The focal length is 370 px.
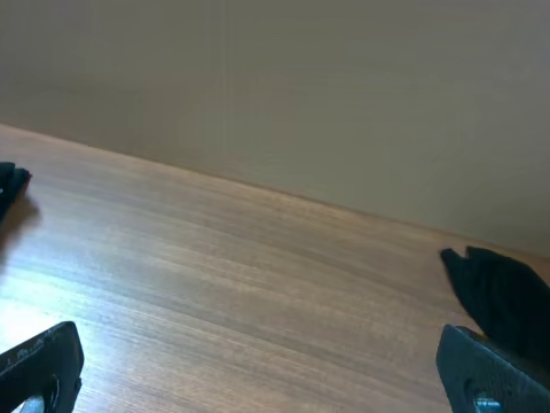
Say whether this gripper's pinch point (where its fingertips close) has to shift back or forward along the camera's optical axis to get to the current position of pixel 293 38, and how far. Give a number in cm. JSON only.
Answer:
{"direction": "forward", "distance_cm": 28.9}

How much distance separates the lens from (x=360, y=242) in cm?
56.1

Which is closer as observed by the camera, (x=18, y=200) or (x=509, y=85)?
(x=509, y=85)

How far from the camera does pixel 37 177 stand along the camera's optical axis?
0.595 m

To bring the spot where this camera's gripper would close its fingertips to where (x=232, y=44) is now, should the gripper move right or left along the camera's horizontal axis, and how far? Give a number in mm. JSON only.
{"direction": "left", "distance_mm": 46}

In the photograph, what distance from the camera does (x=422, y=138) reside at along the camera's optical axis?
445mm

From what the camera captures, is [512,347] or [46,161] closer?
[512,347]

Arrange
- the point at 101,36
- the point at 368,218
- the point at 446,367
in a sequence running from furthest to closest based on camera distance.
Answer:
the point at 368,218 > the point at 101,36 > the point at 446,367

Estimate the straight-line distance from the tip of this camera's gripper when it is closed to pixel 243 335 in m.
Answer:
0.400

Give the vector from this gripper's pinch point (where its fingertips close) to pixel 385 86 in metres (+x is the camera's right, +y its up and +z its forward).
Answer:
(0.121, 0.164, 0.307)

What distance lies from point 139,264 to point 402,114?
396mm

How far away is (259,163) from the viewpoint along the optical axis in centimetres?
56.0

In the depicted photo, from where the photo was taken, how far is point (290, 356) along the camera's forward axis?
461 millimetres

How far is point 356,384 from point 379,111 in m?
0.324

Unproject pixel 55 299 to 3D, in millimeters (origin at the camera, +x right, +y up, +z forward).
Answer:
(-290, -123, 483)

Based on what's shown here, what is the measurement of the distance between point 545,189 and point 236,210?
0.412 meters

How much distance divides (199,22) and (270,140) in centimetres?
17.6

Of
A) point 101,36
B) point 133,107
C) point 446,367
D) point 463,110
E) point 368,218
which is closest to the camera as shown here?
point 446,367

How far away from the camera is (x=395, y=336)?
0.483m

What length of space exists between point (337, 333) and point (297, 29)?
36.3 centimetres

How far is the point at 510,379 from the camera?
0.230 ft

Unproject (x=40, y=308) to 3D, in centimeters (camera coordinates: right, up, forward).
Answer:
(-30.6, -13.2, 47.5)

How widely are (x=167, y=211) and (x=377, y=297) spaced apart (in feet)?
1.094

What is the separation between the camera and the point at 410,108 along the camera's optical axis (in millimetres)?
417

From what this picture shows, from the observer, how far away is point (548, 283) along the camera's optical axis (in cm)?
54.1

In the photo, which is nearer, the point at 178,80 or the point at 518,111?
the point at 518,111

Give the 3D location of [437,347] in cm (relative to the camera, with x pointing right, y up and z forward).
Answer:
(20.8, -18.0, 47.8)
